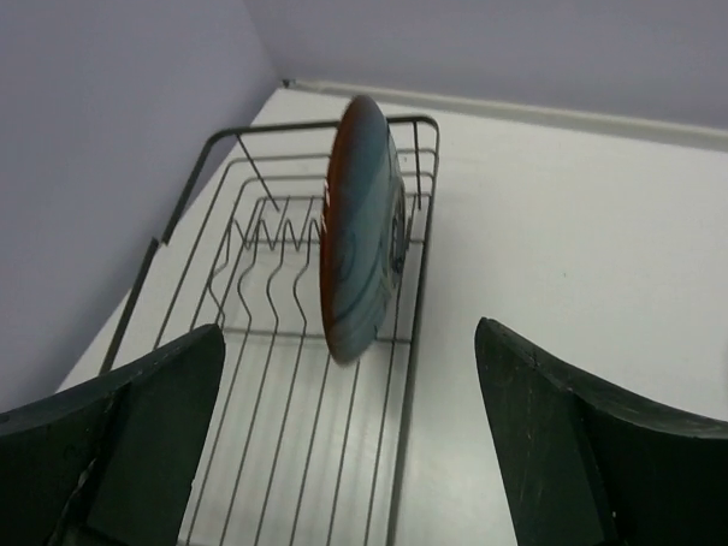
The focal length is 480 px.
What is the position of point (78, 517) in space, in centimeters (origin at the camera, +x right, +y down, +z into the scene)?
(-4.5, 3.9, 7.4)

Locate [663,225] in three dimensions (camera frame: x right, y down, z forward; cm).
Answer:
(28.6, -4.5, 44.9)

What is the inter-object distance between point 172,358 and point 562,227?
0.442m

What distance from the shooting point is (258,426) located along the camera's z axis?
17.35 inches

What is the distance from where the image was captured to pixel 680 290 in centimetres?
41.3

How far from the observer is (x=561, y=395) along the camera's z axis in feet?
0.287

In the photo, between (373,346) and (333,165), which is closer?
(333,165)

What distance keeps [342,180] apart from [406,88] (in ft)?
1.348

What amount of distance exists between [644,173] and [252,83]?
527 mm

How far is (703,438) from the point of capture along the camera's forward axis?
0.054 meters

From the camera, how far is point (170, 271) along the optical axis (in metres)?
0.566

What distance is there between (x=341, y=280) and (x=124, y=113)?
1.303 feet

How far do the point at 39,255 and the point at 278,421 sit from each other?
1.009 ft

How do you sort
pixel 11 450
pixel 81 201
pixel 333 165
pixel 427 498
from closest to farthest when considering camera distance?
pixel 11 450, pixel 333 165, pixel 427 498, pixel 81 201

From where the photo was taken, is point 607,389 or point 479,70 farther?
point 479,70

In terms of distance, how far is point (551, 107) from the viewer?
565mm

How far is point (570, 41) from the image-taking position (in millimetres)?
486

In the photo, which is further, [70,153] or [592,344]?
[70,153]

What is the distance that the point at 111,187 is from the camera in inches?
21.34

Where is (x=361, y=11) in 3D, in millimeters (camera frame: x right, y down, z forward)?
(-3, -316, 569)

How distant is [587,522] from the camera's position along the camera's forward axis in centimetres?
7.6

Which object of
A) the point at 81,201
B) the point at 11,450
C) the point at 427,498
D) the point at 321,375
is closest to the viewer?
the point at 11,450

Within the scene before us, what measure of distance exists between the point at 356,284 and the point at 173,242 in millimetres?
373
